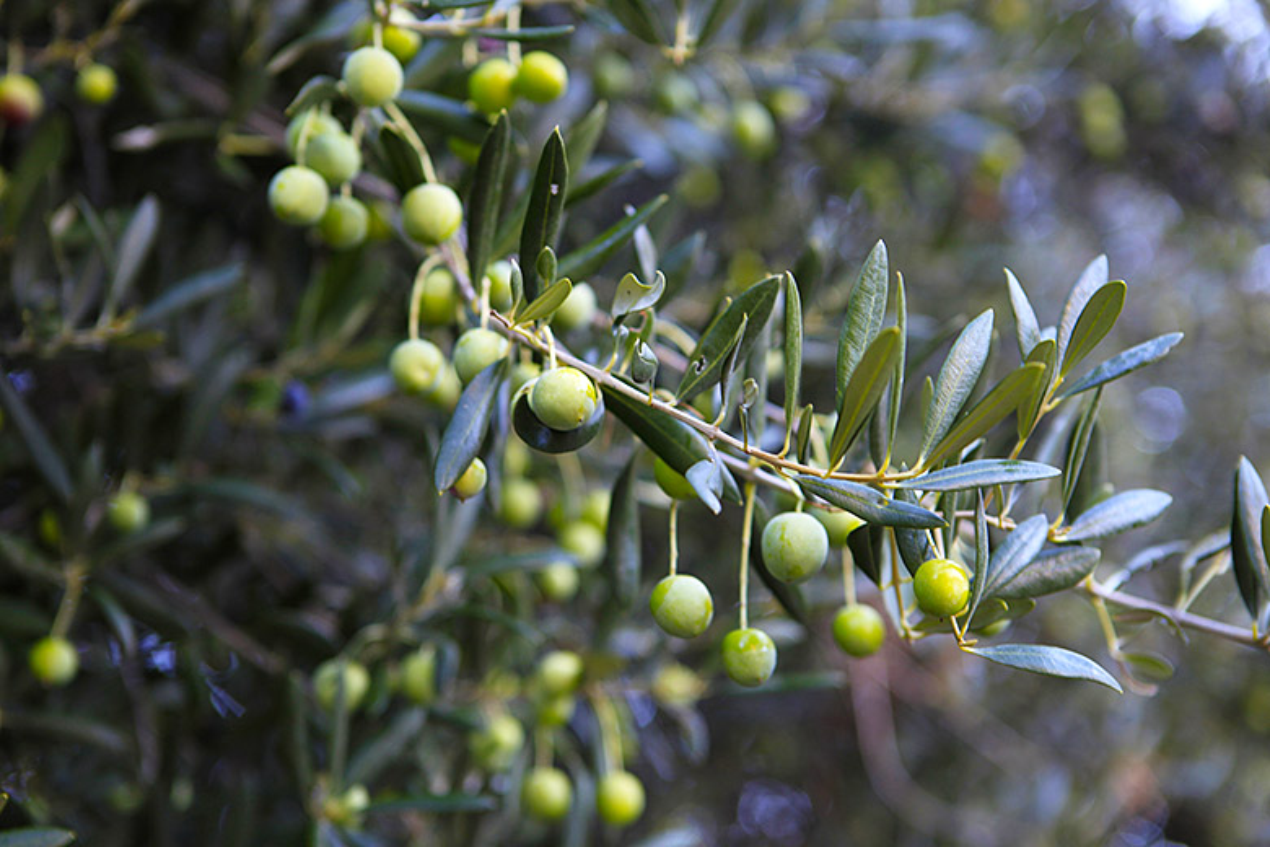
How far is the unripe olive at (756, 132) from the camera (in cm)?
102.6
